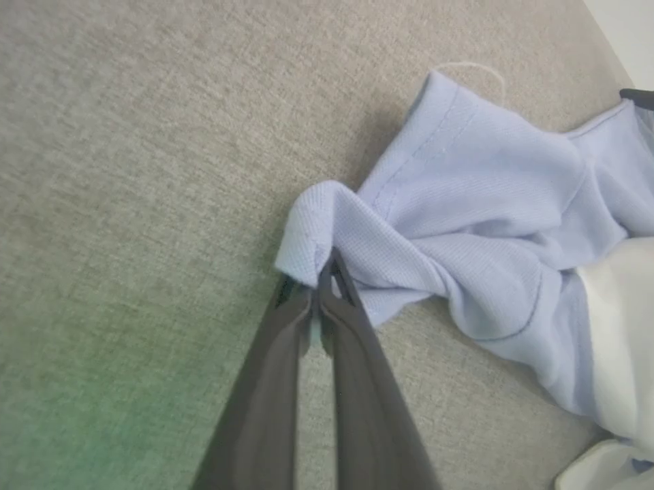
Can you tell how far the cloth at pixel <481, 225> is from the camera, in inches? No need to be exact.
5 in
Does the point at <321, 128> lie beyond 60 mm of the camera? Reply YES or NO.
YES
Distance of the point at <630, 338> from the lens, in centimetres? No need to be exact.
16 cm
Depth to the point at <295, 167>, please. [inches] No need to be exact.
4 in
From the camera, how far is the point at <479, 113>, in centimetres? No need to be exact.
11 cm
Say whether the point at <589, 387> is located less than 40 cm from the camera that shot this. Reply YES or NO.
YES
